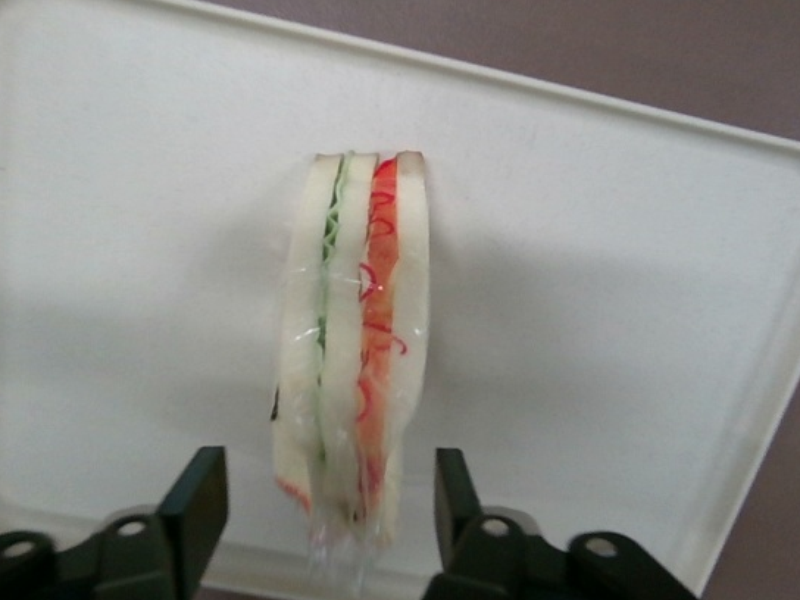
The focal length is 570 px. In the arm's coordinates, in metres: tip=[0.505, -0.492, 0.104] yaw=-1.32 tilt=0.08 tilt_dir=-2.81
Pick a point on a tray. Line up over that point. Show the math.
Tray: pixel (124, 222)
Going straight down, the gripper lands at: (337, 433)
Gap right in the image ≈ -0.096 m
Gap up in the image ≈ 0.058 m
Image right, in the arm's axes = (cos(yaw), sin(yaw)) = (cos(-1.32), sin(-1.32)) = (0.248, -0.969)
Image up, in the arm's axes = (-sin(yaw), cos(yaw)) = (0.969, 0.248)
Move = gap right · image right + gap up · image up = -0.096 · (0.248, -0.969) + 0.058 · (0.969, 0.248) = (0.032, 0.107) m
New position = tip + move = (0.505, -0.492) + (0.032, 0.107) = (0.537, -0.385) m
Distance to move = √(0.032² + 0.107²) = 0.112 m
Lined up before moving (within 0.02 m)? 0.112 ≥ 0.02, so no
